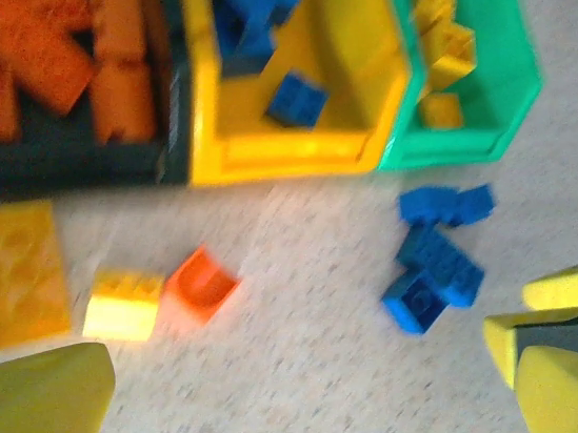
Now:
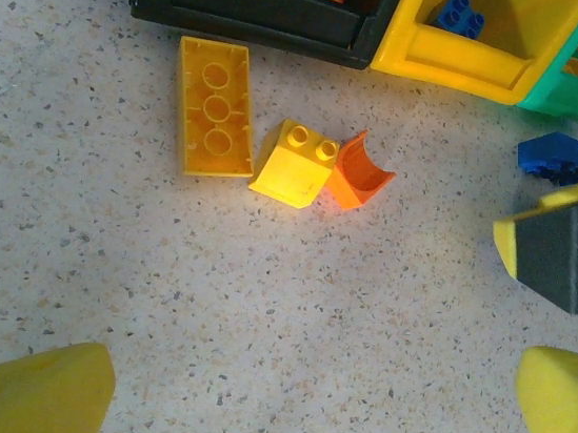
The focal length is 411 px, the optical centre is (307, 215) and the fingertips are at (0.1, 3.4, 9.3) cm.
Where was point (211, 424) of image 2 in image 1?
out of view
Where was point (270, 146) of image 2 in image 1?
[91, 294]
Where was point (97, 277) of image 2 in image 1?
out of view
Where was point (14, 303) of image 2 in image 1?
out of view
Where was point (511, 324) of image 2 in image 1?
[410, 385]
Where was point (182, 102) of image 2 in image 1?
out of view
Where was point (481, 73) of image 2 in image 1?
[320, 154]
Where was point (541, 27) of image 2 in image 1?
[373, 99]
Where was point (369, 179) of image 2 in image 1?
[215, 289]
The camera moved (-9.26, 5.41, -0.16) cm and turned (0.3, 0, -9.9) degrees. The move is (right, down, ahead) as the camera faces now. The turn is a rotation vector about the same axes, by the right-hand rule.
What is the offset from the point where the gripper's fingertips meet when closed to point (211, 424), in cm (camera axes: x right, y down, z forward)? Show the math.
Match in image 1: out of view, so can't triangulate
Depth by eye ≈ 19.0 cm
Right of the camera = (x - centre x) * depth / focal length = (211 - 307) * 19.0 / 411 = -4.4 cm
Down from the camera = (y - centre y) * depth / focal length = (424 - 215) * 19.0 / 411 = 9.7 cm
From the fingertips = (right, down, depth) - fingertips = (-4.4, 9.7, 19.0) - (0.1, 3.4, 9.3) = (-4.5, 6.3, 9.7) cm
Between the fingers? no
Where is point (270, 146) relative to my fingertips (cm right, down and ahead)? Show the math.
Match in image 1: (91, 294)
Lens distortion: small
Corrected for the turn = (91, 294) rotated by (-0.3, 0, 9.9) degrees = (80, 258)
Shift in x = 80 - 270 = -190 px
Pixels from centre = 80 - 307 = -227 px
Depth = (focal length * move right - pixels from centre * move ahead) / shift = (411 * (-9.26) - (-227) * (-0.16)) / (-190) = (-3805.86 - 36.32) / (-190) = -3842.18 / (-190) = 20.2 cm
Right of the camera = (x - centre x) * depth / focal length = (270 - 307) * 20.2 / 411 = -1.8 cm
Down from the camera = (y - centre y) * depth / focal length = (146 - 215) * 20.2 / 411 = -3.4 cm
From the fingertips = (right, down, depth) - fingertips = (-1.8, -3.4, 20.2) - (0.1, 3.4, 9.3) = (-1.9, -6.8, 10.9) cm
Between the fingers? no
